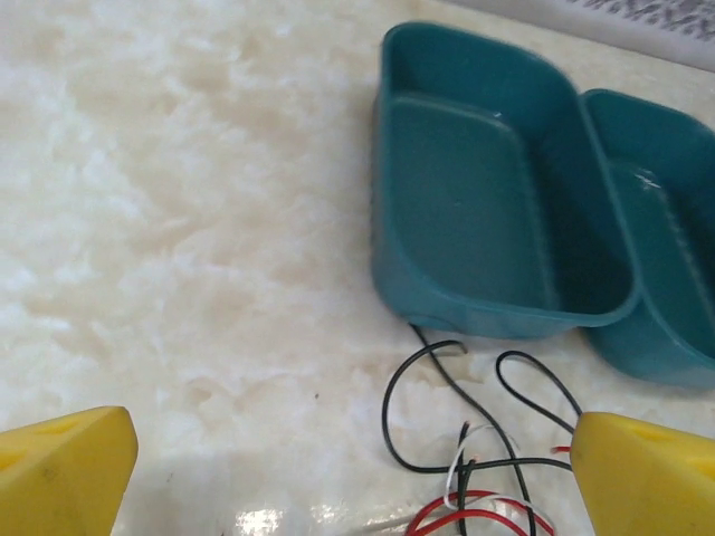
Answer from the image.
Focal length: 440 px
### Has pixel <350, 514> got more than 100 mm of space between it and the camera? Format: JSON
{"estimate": true}

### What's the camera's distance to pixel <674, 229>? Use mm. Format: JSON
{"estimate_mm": 402}

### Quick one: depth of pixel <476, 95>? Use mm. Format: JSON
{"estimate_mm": 384}

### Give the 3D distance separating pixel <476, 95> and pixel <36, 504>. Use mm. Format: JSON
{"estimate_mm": 403}

